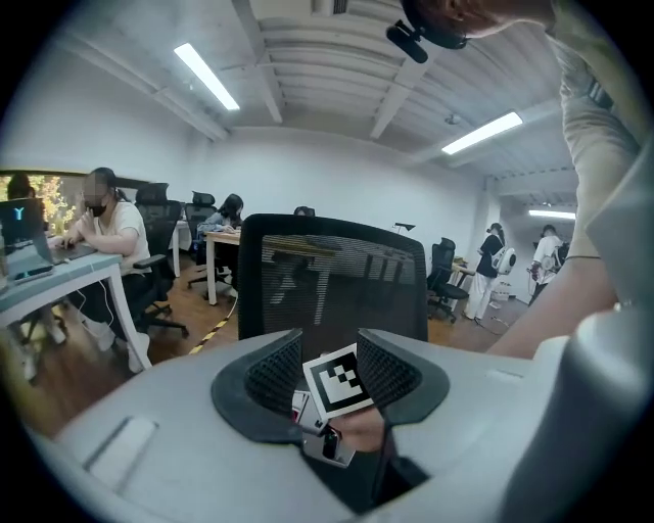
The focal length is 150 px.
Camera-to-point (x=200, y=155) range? 7 ft
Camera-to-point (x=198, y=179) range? 7 ft
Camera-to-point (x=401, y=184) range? 8 ft
